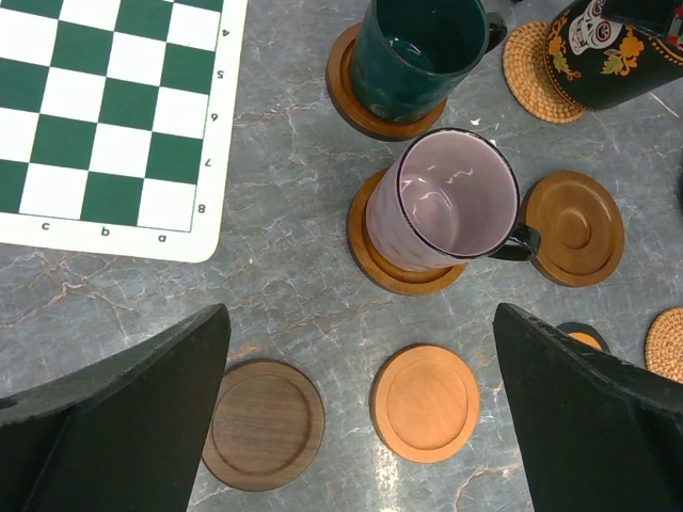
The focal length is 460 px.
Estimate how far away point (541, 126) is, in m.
0.447
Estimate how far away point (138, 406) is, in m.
0.089
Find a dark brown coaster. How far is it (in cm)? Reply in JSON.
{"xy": [386, 130], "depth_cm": 38.8}
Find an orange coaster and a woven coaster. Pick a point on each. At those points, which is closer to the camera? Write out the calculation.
Orange coaster: pixel (424, 388), depth ≈ 36.4 cm
Woven coaster: pixel (527, 79), depth ≈ 44.6 cm
Compare the depths: 36.4 < 44.6
Closer to the camera: orange coaster
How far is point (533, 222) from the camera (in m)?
0.415
